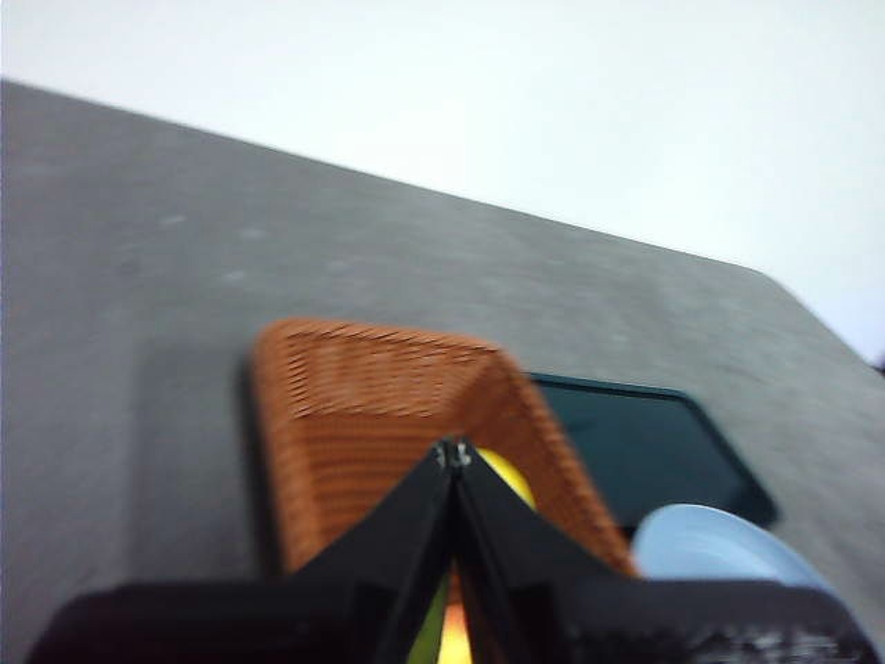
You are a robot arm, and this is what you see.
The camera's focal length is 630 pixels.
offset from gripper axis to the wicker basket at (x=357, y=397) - left by 67 mm, down by 123 mm
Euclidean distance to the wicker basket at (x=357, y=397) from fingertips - 311 mm
